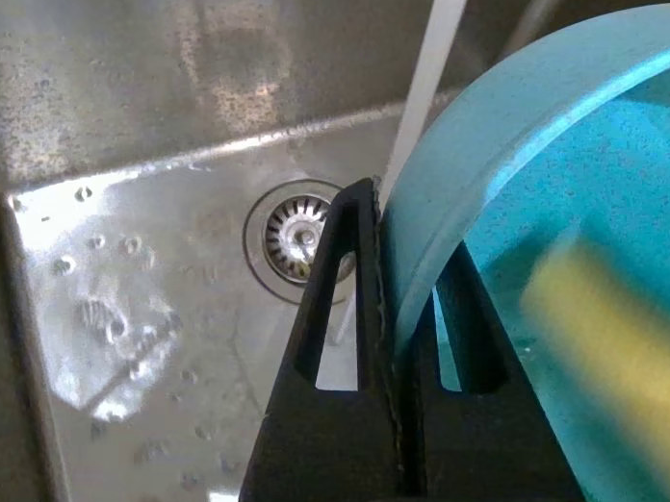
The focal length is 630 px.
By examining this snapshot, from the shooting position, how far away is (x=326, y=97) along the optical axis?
20.86 inches

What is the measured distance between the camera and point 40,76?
15.84 inches

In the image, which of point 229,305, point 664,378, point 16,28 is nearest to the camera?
point 664,378

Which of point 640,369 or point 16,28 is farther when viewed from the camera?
point 16,28

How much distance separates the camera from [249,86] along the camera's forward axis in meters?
0.484

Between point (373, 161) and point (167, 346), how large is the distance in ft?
0.777

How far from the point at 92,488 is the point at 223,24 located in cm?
33.5

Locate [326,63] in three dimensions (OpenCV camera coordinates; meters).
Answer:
(-0.006, -0.148, 0.492)

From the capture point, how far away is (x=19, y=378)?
0.448 metres

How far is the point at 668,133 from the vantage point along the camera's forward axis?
0.515 ft

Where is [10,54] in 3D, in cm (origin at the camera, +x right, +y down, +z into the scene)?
(-20.0, -12.2, 37.9)

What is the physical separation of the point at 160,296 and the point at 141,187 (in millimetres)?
95

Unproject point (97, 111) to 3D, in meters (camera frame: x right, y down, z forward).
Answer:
(-0.172, -0.102, 0.449)

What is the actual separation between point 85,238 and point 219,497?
22.4 centimetres

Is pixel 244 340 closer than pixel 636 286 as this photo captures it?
No

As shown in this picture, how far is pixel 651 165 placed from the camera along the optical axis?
0.533ft

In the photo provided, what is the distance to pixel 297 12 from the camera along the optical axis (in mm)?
433

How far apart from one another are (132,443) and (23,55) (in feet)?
0.905

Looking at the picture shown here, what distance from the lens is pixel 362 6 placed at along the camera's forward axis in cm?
44.8

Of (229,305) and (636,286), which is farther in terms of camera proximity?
(229,305)

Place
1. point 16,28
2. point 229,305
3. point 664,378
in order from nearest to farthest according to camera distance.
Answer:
1. point 664,378
2. point 16,28
3. point 229,305

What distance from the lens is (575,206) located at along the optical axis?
0.170 meters
